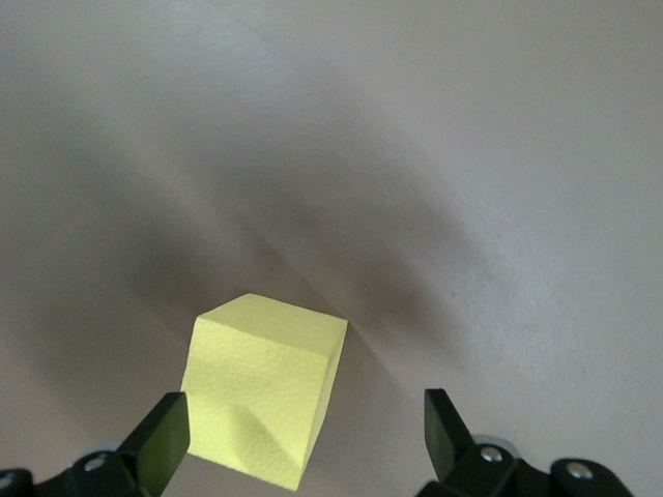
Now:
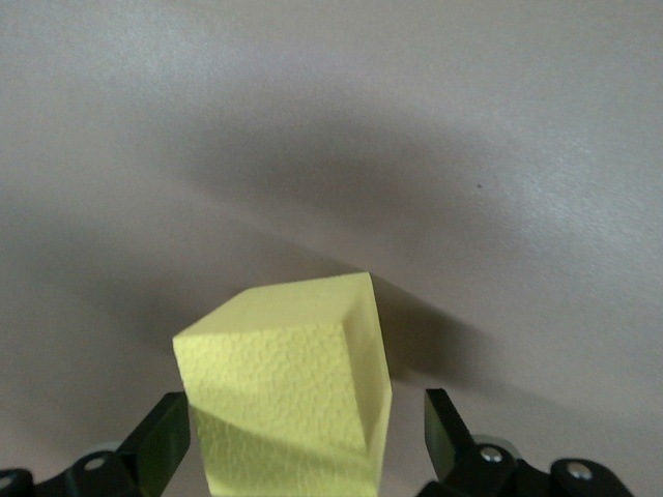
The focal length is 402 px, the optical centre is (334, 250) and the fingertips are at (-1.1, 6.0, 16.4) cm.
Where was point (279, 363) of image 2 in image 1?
[270, 368]
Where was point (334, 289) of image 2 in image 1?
[321, 325]
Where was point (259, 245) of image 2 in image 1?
[261, 256]
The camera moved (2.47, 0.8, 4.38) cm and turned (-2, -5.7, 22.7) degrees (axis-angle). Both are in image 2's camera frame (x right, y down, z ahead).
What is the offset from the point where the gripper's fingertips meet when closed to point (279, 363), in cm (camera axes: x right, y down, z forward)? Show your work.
Match in image 1: (270, 368)
Lens distortion: small
Corrected for the turn = (270, 368) rotated by (2, 5.7, -22.7) degrees = (357, 360)
Parallax in x = 357 − 279 = 78 px
Pixels from centre = 357 − 334 = 23 px
Depth = (focal length × move right − pixels from centre × move ahead) ÷ parallax = (402 × 2.47 − 23 × 4.38) ÷ 78 = (992.94 − 100.74) ÷ 78 = 892.2 ÷ 78 = 11.4 cm
Right of the camera = (x − centre x) × depth ÷ focal length = (279 − 334) × 11.4 ÷ 402 = -1.6 cm
Down from the camera = (y − centre y) × depth ÷ focal length = (363 − 250) × 11.4 ÷ 402 = 3.2 cm
Offset = (right, down, depth) − fingertips = (-1.6, 3.2, 11.4) − (-1.1, 6.0, 16.4) = (-0.5, -2.8, -5.0) cm
Between the fingers? no
